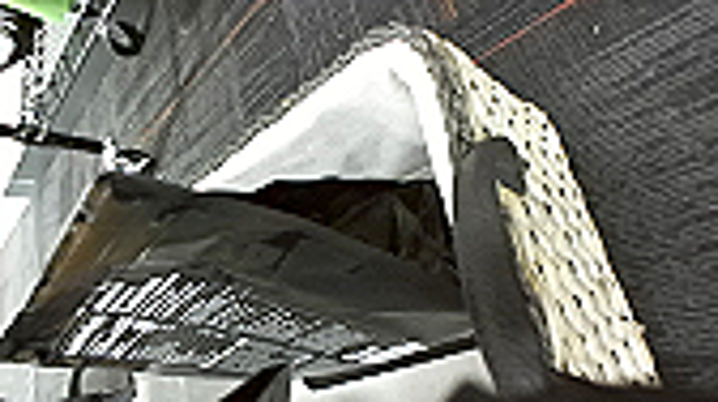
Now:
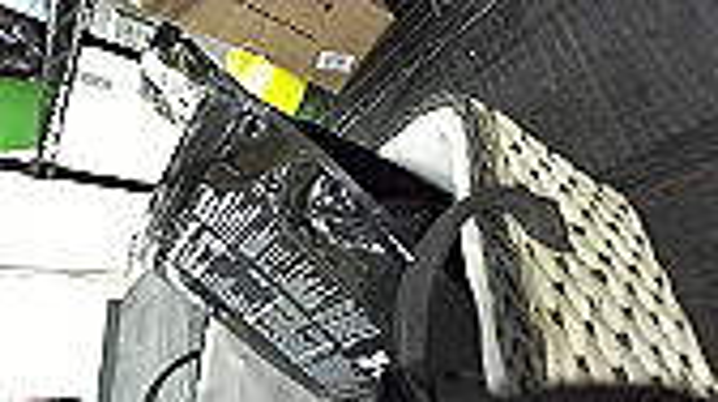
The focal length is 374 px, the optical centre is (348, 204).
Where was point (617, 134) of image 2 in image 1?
[442, 1]
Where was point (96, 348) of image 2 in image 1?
out of view
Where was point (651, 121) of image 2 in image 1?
out of view
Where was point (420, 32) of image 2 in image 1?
out of view
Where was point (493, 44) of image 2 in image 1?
out of view
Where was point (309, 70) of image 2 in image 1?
out of view
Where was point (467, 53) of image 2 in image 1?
out of view
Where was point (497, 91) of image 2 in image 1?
out of view
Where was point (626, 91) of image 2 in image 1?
out of view
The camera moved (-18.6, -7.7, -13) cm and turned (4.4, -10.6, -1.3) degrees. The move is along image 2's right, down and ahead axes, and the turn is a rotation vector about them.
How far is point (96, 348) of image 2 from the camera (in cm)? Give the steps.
In image 1: out of view, so can't triangulate
Estimated depth ≈ 265.4 cm
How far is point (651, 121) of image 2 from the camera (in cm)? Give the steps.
In image 1: out of view, so can't triangulate
Estimated depth ≈ 44.7 cm
